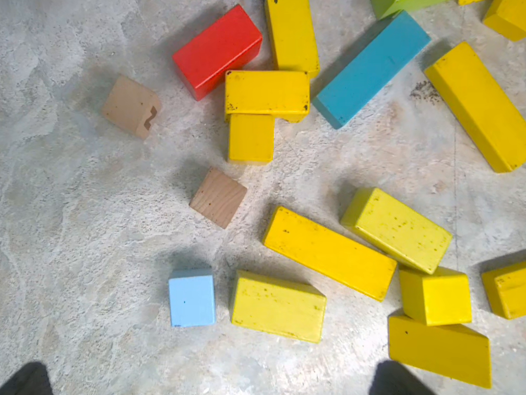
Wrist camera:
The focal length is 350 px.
1. Cropping in from just one edge, from which edge, bottom or top, would the plain wooden cube at (131, 108) survive longer than the yellow bar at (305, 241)?
Bottom.
2. Should a hand pushing the plain wooden cube at (131, 108) toward the gripper rest on its right side, camera's view?
No.
3. If the plain wooden cube at (131, 108) were stacked directly on top of the red block at (225, 47), which way would the plain wooden cube at (131, 108) have to shift sideways in the image: left or right?
Right.
4. In a horizontally mirrored copy of this shot, the red block at (225, 47) sits on which side of the yellow bar, right or left?
Right.
